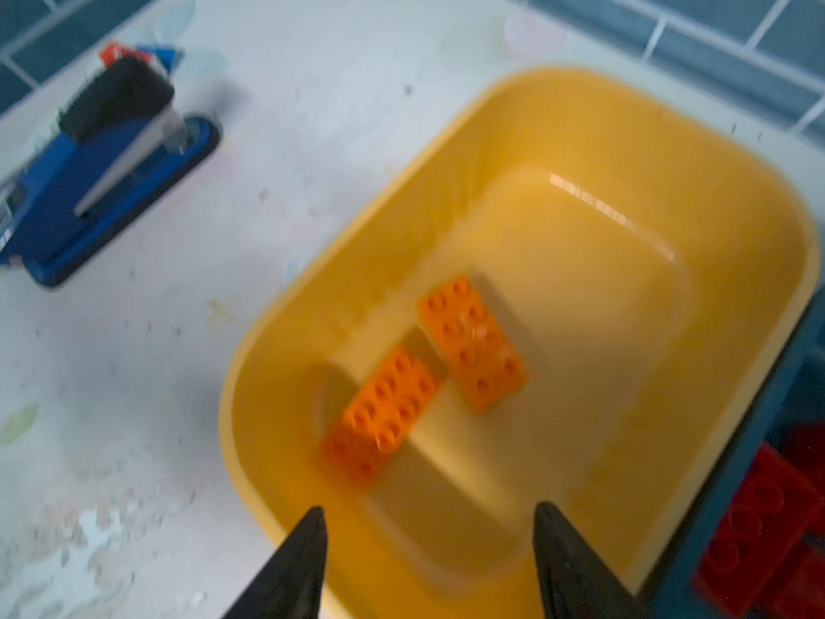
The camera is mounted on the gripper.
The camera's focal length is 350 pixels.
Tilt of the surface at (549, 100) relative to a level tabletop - 78°
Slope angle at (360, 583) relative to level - 86°
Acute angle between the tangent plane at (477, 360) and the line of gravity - 85°
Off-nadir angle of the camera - 22°
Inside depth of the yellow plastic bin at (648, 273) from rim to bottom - 7 cm
